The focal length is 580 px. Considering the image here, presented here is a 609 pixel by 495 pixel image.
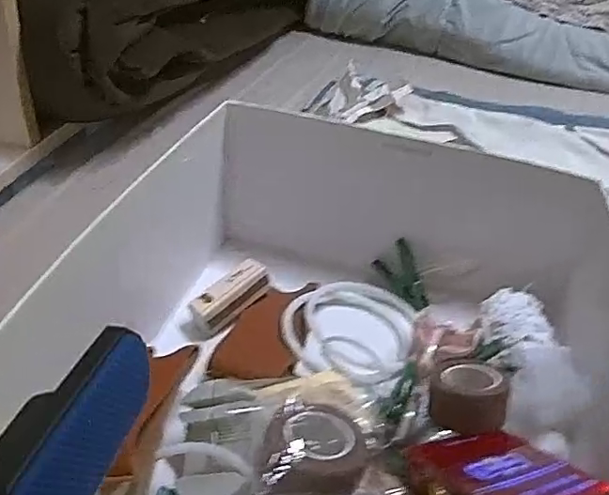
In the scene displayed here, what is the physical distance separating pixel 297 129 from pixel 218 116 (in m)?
0.054

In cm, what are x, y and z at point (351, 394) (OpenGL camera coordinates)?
(2.4, -8.0, -30.9)

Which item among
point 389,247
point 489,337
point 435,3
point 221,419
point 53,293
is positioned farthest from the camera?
point 435,3

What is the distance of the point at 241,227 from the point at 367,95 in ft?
0.949

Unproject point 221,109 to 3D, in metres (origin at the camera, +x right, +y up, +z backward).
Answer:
(-0.057, 0.091, -0.379)

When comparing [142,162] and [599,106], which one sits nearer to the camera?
[142,162]

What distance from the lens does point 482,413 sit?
0.266 metres

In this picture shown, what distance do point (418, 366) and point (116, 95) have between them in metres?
0.374

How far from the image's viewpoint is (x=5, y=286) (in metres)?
0.424

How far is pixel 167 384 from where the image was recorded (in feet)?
0.959

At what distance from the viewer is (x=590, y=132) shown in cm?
60.5

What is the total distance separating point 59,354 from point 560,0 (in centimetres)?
89.8

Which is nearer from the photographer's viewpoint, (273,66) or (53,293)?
(53,293)

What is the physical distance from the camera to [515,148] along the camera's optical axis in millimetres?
605

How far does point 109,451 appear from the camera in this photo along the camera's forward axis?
9.9 cm

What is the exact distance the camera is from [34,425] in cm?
8.4

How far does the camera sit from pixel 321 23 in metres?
0.902

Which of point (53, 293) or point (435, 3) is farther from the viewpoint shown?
point (435, 3)

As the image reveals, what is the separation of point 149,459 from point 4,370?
8.5cm

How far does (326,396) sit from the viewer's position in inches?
11.97

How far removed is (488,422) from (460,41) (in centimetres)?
72.9

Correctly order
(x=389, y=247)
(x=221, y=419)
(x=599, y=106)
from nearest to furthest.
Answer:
1. (x=221, y=419)
2. (x=389, y=247)
3. (x=599, y=106)

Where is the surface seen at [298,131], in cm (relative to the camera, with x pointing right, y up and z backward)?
(-0.5, 7.7, -38.1)
